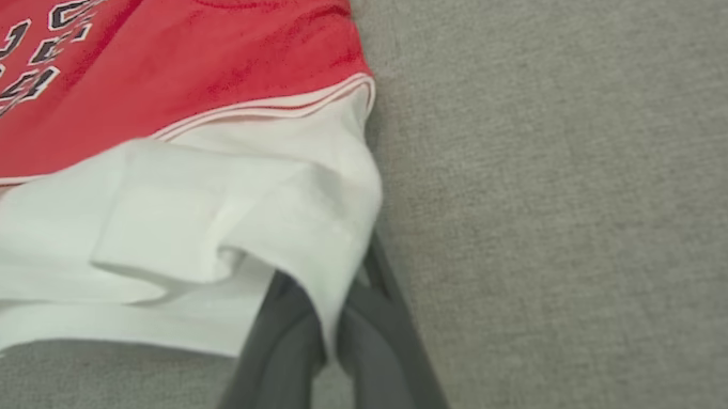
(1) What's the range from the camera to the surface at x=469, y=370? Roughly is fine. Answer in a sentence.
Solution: From the viewpoint of this photo, the surface at x=469, y=370 is 6 inches away.
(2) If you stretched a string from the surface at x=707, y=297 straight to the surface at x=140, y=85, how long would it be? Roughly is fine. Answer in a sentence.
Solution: Between the surface at x=707, y=297 and the surface at x=140, y=85, the distance is 9 inches.
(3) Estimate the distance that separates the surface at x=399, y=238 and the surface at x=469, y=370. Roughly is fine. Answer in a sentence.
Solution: The real-world distance between the surface at x=399, y=238 and the surface at x=469, y=370 is approximately 2 inches.
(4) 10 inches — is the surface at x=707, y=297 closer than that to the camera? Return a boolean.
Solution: true
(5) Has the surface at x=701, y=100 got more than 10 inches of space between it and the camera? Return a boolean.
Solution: false
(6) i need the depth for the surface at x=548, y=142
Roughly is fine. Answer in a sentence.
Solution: The surface at x=548, y=142 sits 7 inches from the camera.
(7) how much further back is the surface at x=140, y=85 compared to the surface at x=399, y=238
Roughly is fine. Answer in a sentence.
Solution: The depth of the surface at x=140, y=85 exceeds that of the surface at x=399, y=238 by 2 inches.
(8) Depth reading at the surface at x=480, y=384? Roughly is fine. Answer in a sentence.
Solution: Along the camera's viewing axis, the surface at x=480, y=384 is 6 inches out.
